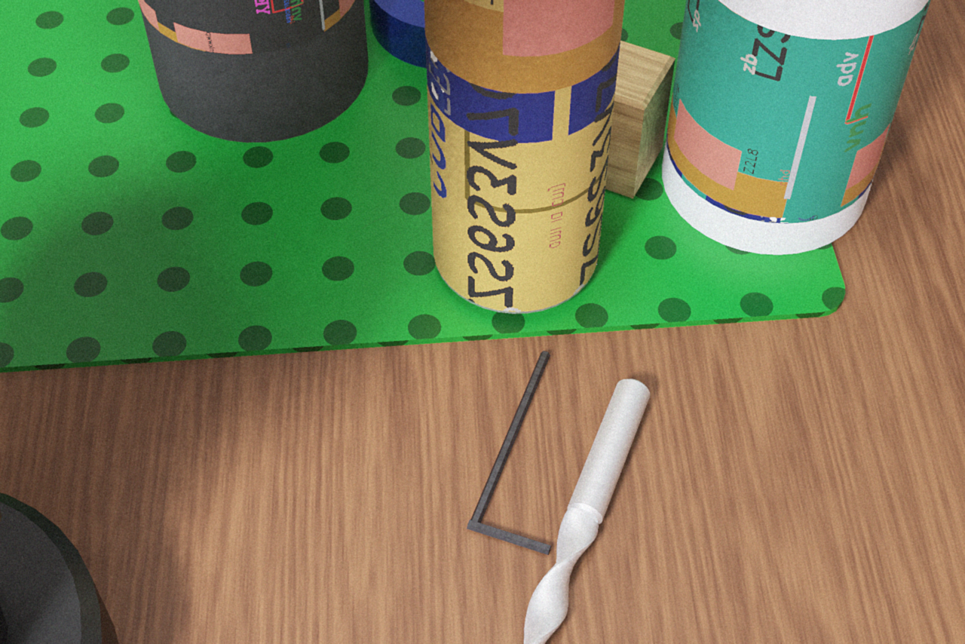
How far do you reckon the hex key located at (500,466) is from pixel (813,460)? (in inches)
3.6 inches.
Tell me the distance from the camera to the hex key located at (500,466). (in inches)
15.9 inches.
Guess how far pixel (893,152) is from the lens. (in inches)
19.1 inches.
